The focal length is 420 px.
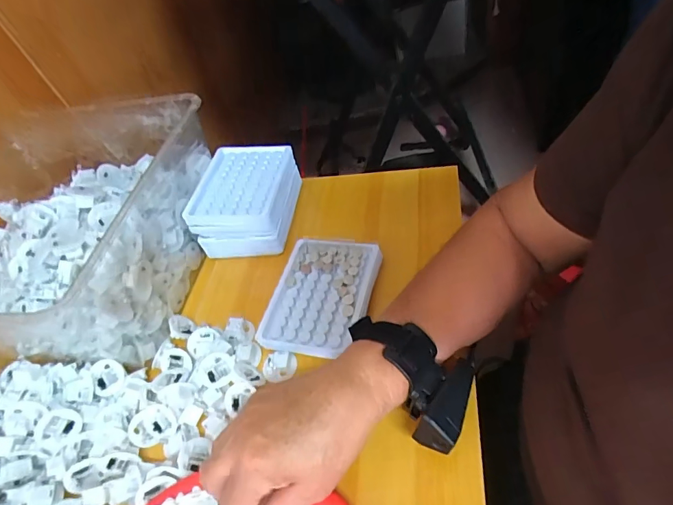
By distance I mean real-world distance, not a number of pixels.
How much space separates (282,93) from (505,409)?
3.899 feet

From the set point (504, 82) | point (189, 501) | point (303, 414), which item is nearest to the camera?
point (303, 414)

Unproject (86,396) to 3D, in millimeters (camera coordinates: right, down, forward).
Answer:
(-228, 133, 408)

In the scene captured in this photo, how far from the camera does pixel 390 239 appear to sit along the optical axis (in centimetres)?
55.0

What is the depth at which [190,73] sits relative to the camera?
1.145 metres

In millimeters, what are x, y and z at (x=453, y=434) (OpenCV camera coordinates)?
(84, 130, 292)

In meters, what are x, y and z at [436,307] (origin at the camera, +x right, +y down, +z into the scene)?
(0.079, 0.043, 0.323)

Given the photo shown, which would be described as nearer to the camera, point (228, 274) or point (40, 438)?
point (40, 438)

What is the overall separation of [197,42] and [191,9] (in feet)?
0.455

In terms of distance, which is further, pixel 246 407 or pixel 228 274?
pixel 228 274

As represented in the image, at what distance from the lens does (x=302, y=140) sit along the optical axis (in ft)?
5.268

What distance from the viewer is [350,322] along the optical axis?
0.403 metres

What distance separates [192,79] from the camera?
3.840ft

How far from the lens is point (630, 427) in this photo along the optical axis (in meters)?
0.191

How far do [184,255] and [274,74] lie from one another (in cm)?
87.2

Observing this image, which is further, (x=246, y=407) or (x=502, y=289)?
(x=502, y=289)

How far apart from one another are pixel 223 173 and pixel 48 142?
0.243 meters

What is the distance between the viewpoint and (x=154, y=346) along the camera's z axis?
1.459ft

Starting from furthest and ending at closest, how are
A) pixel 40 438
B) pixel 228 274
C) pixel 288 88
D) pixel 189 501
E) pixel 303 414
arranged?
pixel 288 88, pixel 228 274, pixel 40 438, pixel 189 501, pixel 303 414

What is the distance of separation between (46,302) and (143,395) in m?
0.119

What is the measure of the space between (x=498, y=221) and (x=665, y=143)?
0.164 meters

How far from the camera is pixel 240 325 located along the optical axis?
0.442m

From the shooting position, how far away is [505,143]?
4.465 ft
